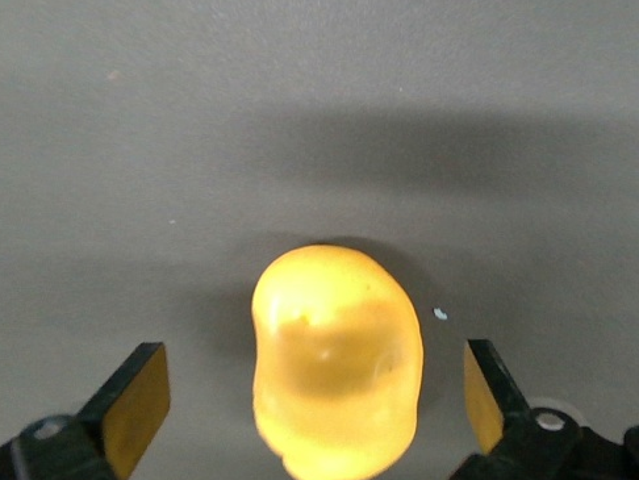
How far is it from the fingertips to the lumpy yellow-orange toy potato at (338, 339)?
1.3 centimeters
